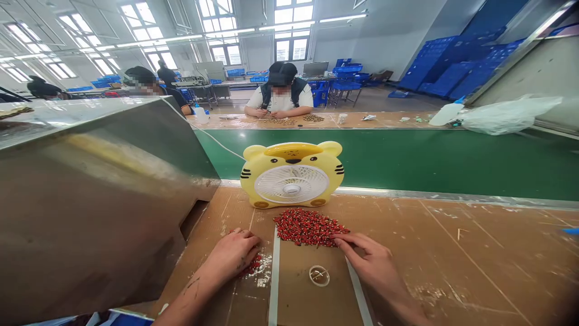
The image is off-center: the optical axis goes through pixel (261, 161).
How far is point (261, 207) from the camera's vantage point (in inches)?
16.79

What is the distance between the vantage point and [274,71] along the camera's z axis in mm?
972

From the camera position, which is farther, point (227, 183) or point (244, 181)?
point (227, 183)

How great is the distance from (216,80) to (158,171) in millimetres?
4573

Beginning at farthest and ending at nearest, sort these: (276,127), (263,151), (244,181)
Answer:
(276,127) → (244,181) → (263,151)

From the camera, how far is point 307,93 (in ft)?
3.838

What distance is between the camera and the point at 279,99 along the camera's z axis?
1288mm

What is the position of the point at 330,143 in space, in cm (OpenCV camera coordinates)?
(13.9, -4.9, 28.7)

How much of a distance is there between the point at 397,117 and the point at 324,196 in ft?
3.817

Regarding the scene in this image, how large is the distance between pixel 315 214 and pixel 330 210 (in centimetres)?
5.4

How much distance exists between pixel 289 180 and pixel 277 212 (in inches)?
7.24

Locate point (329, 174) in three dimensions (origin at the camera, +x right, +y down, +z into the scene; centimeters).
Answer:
(15.5, 3.7, 32.6)

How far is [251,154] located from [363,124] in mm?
1028

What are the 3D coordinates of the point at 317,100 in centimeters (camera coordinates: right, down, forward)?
(142.6, -209.6, 363.2)

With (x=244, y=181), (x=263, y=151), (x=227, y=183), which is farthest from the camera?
(x=227, y=183)

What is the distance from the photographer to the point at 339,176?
339 millimetres

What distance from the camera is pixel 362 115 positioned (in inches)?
43.39

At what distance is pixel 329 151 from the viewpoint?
0.288 metres

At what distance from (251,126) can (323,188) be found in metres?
0.851

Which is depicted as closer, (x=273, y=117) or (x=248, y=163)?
(x=248, y=163)

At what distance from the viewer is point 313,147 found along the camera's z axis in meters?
0.280

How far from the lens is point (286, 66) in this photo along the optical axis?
0.955 metres
